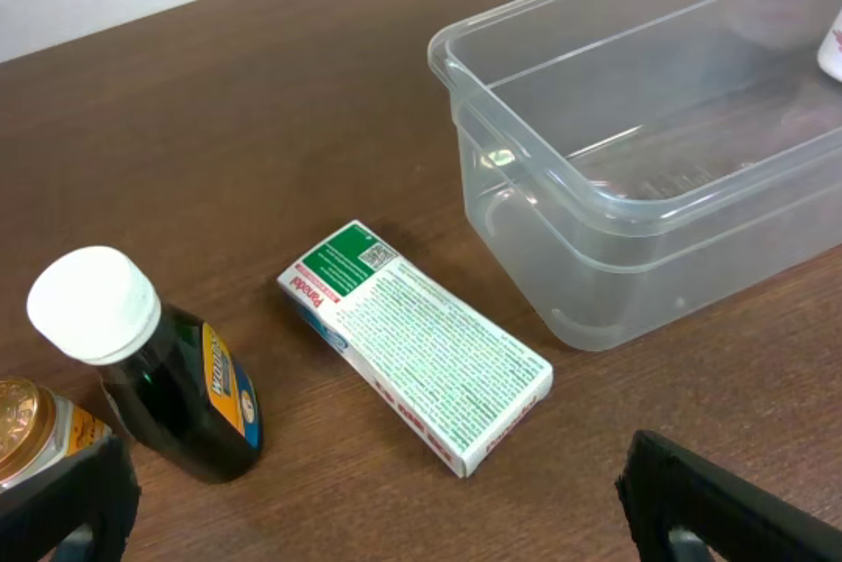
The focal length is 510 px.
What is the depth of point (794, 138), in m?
0.282
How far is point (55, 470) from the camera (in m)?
0.077
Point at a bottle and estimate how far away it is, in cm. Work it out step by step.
Position in the image: (175, 383)
Endpoints: (110, 402), (202, 320)
Span in the image = sqrt((202 - 110)**2 + (402 - 320)**2) = 123 px
True span ~ 4.1 cm
Distance = focal length * true span / span in the image = 510 * 4.1 / 123 = 17.0 cm
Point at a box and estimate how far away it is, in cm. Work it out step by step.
Position in the image: (456, 375)
Endpoints: (368, 381), (454, 297)
Span in the image = sqrt((454 - 368)**2 + (381 - 297)**2) = 120 px
True span ~ 5.1 cm
Distance = focal length * true span / span in the image = 510 * 5.1 / 120 = 21.7 cm
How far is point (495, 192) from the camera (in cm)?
23.3
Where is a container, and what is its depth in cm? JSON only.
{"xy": [671, 150], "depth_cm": 29.0}
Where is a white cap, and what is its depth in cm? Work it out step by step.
Position in the image: (92, 295)
Endpoints: (53, 263), (137, 348)
Span in the image = sqrt((137 - 53)**2 + (348 - 263)**2) = 120 px
True span ~ 3.5 cm
Distance = focal length * true span / span in the image = 510 * 3.5 / 120 = 14.9 cm
